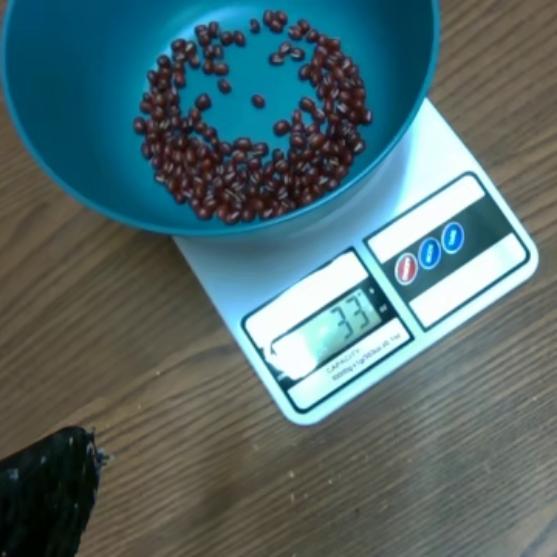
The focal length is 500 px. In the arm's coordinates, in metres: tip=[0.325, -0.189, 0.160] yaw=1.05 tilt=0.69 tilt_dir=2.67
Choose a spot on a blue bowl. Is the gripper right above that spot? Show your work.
Blue bowl: at (81, 47)
Where the gripper would land: (353, 422)
Offset right in the picture ≈ -0.121 m
Offset up in the picture ≈ 0.162 m
Picture right, in the arm's axes = (cos(yaw), sin(yaw)) = (cos(1.05), sin(1.05)) = (0.498, 0.867)
Picture up, in the arm's axes = (-sin(yaw), cos(yaw)) = (-0.867, 0.498)
Move = offset right * picture right + offset up * picture up = -0.121 * (0.498, 0.867) + 0.162 * (-0.867, 0.498) = (-0.201, -0.024) m
Target = tip + move = (0.325, -0.189) + (-0.201, -0.024) = (0.124, -0.213) m
Length of the move = sqrt((-0.201)^2 + (-0.024)^2) = 0.202 m
Lined up (within 0.02 m)? 0.202 >= 0.02, so no
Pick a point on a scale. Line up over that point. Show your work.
Scale: at (338, 293)
Where the gripper would land: (353, 422)
Offset right in the picture ≈ -0.007 m
Offset up in the picture ≈ 0.063 m
Picture right, in the arm's axes = (cos(yaw), sin(yaw)) = (cos(1.05), sin(1.05)) = (0.498, 0.867)
Picture up, in the arm's axes = (-sin(yaw), cos(yaw)) = (-0.867, 0.498)
Move = offset right * picture right + offset up * picture up = -0.007 * (0.498, 0.867) + 0.063 * (-0.867, 0.498) = (-0.058, 0.025) m
Target = tip + move = (0.325, -0.189) + (-0.058, 0.025) = (0.267, -0.164) m
Length of the move = sqrt((-0.058)^2 + 0.025^2) = 0.063 m
Lined up already (within 0.02 m)? 0.063 >= 0.02, so no
